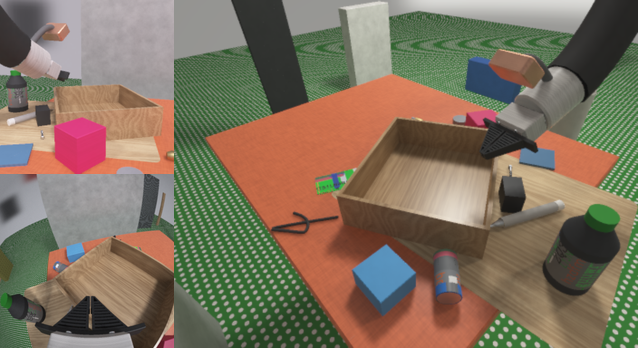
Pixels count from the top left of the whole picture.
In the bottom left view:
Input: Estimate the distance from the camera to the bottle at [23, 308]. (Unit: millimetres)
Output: Somewhere near 112 mm.
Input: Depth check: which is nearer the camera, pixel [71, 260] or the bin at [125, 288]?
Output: The closer one is the bin at [125, 288].
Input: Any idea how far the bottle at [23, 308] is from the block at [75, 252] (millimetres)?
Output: Close to 224 mm.
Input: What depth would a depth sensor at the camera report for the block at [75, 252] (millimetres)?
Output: Estimated at 278 mm.
